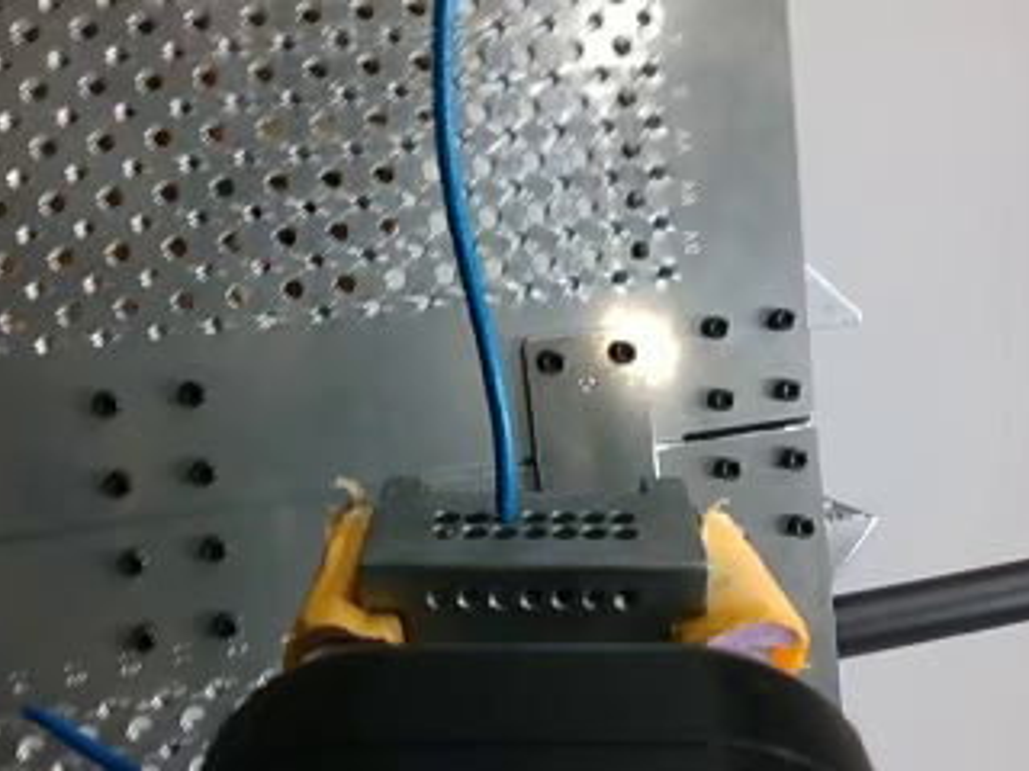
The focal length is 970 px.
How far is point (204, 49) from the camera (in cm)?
35.8
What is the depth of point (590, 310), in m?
0.394
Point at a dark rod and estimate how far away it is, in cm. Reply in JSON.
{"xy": [1027, 586], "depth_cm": 47.9}
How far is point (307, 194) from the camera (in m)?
0.370
